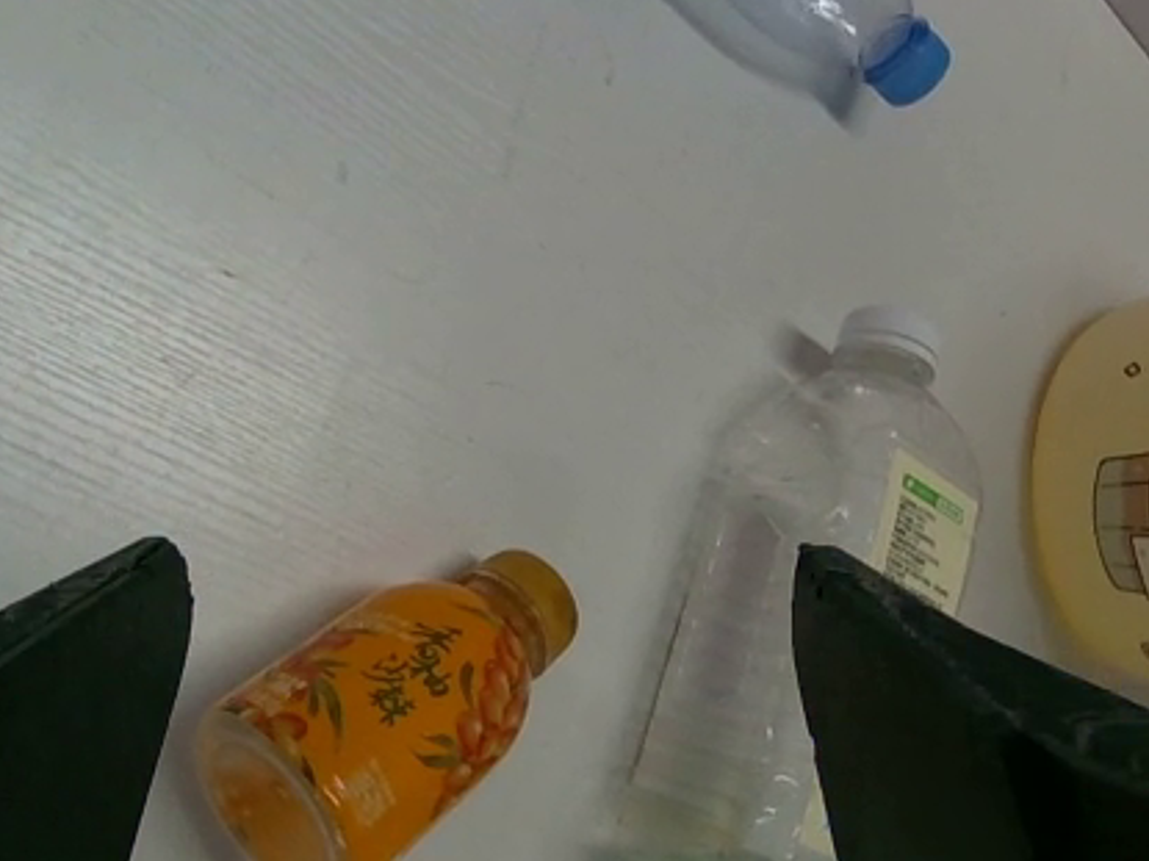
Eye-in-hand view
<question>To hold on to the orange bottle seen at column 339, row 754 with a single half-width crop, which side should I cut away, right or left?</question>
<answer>Right.</answer>
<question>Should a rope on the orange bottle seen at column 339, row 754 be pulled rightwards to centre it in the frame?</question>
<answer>Yes.</answer>
